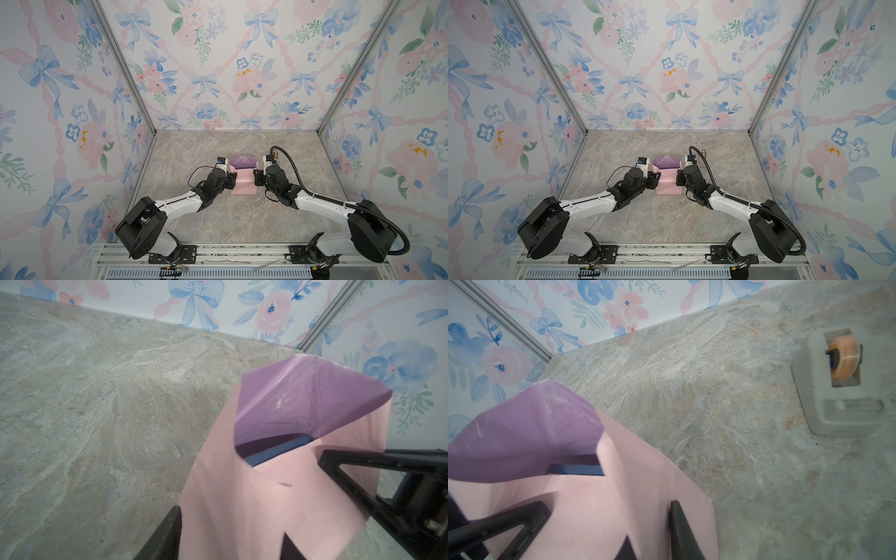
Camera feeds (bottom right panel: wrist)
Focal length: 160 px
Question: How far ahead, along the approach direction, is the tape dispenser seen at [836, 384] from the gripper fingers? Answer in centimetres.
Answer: ~11.0 centimetres

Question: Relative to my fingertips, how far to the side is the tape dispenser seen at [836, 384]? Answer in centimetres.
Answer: right: 19.9 centimetres

